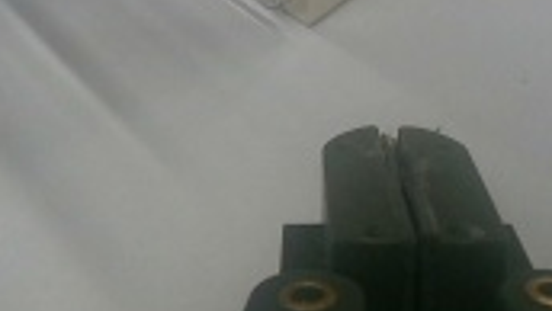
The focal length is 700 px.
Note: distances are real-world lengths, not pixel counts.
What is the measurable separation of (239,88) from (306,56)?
24 millimetres

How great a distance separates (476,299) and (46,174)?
6.42 inches

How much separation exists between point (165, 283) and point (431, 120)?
86 mm

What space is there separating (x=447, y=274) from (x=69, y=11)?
0.214 meters

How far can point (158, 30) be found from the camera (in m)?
0.245

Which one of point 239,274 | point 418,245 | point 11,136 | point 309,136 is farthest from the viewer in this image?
point 11,136

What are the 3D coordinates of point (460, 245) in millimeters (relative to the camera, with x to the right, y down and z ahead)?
(22, 11, 81)

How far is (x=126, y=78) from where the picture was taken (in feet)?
0.766

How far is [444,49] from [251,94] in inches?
2.40

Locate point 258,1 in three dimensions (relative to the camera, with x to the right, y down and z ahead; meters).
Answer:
(-0.005, -0.053, 0.244)

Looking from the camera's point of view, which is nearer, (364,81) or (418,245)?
(418,245)

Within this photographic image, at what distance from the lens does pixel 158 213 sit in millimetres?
197

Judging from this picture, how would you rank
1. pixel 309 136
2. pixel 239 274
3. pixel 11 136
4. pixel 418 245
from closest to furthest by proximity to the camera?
1. pixel 418 245
2. pixel 239 274
3. pixel 309 136
4. pixel 11 136

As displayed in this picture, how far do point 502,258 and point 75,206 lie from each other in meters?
0.150

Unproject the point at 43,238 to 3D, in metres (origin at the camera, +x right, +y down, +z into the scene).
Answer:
(-0.064, 0.024, 0.200)

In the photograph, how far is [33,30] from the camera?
259mm

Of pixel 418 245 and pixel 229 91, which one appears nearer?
pixel 418 245

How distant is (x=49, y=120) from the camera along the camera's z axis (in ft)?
0.751

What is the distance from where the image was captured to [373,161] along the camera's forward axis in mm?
106

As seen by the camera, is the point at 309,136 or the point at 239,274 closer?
the point at 239,274

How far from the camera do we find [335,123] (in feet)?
0.668

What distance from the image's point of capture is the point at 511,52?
0.677 feet

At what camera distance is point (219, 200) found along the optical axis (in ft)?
0.642
